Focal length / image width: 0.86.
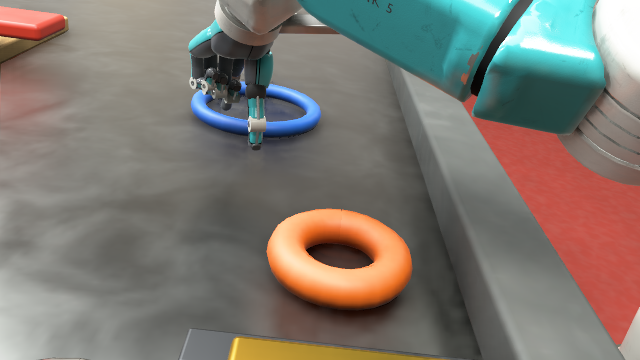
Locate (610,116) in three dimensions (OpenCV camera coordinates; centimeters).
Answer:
(12.1, -2.7, 23.0)

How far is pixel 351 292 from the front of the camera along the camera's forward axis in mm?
279

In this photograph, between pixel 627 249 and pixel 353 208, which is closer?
pixel 353 208

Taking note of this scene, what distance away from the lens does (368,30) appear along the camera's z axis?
0.268 meters

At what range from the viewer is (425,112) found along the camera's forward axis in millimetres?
488

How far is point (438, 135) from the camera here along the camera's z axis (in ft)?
1.447

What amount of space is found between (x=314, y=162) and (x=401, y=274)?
174 mm

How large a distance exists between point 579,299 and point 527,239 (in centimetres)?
5.2

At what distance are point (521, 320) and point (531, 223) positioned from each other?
9.7 cm

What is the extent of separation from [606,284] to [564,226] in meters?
0.402

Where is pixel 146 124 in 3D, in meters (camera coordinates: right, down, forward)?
(-0.149, -0.048, 0.474)

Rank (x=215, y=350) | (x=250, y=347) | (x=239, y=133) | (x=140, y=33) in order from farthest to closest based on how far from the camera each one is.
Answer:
1. (x=140, y=33)
2. (x=239, y=133)
3. (x=215, y=350)
4. (x=250, y=347)

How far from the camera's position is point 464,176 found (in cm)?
37.7

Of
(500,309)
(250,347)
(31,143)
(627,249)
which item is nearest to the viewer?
(250,347)

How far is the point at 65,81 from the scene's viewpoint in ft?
1.781

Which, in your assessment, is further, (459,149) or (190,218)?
(459,149)

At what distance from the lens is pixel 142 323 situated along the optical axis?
26.4cm

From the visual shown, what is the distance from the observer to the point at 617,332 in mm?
1772

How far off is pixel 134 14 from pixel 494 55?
735mm

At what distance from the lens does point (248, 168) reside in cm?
42.4

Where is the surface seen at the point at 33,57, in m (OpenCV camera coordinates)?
(-0.310, -0.132, 0.596)

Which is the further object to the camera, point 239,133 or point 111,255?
point 239,133

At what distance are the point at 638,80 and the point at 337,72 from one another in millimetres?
507
